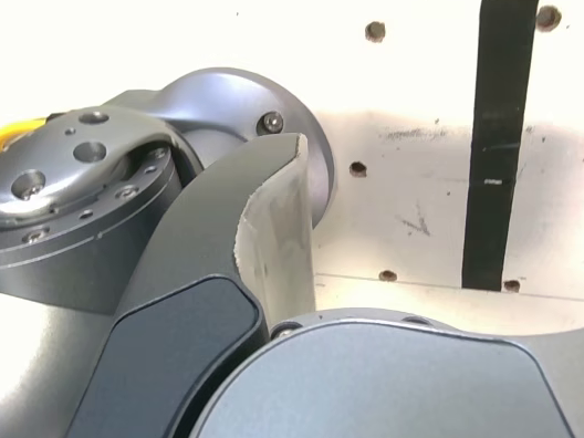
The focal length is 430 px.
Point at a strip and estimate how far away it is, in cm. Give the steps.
Location: (501, 134)
Opposite edges: (473, 137), (520, 142)
Apparent size = sqrt((520 - 473)^2 + (142 - 137)^2) = 47 px
Actual size ≈ 2.0 cm
Distance = focal length * actual size / apparent size = 430 * 2.0 / 47 = 18.3 cm
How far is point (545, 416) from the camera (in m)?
0.049
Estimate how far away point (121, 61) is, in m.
0.221
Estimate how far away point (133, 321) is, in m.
0.069
